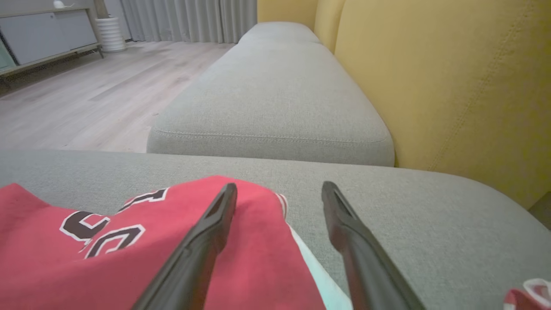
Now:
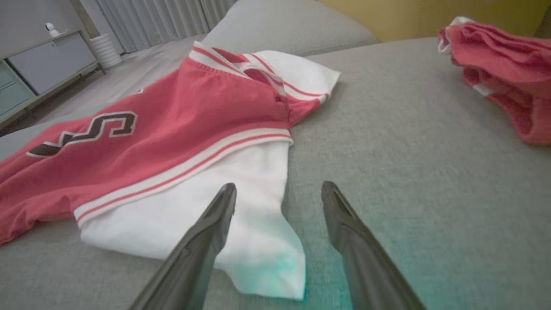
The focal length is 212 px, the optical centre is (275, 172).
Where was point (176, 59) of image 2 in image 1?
[180, 64]
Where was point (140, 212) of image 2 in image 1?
out of view
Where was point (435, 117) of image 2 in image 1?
out of view
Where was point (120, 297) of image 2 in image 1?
out of view
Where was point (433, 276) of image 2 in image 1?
out of view
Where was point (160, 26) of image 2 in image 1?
[175, 24]
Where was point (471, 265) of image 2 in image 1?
out of view
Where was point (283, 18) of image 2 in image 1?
[295, 78]
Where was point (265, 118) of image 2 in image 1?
out of view
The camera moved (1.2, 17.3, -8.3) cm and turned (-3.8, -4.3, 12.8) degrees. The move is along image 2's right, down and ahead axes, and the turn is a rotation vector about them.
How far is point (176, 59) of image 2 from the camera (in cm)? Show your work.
In image 1: (180, 64)
Lens distortion: small
With the camera's turn undone = (180, 64) rotated by (3.8, 4.3, -12.8) degrees = (173, 72)
Shift in y = 72 − 59 = 13 px
Pixels from centre = 72 − 172 = -100 px
Depth = (focal length × move down − pixels from centre × move ahead) ÷ shift = (212 × 17.3 − (-100) × (-8.3)) ÷ 13 = (3667.6 − 830) ÷ 13 = 2837.6 ÷ 13 = 218.3 cm
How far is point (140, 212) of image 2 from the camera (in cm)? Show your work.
In image 1: out of view, so can't triangulate
Depth ≈ 13.9 cm
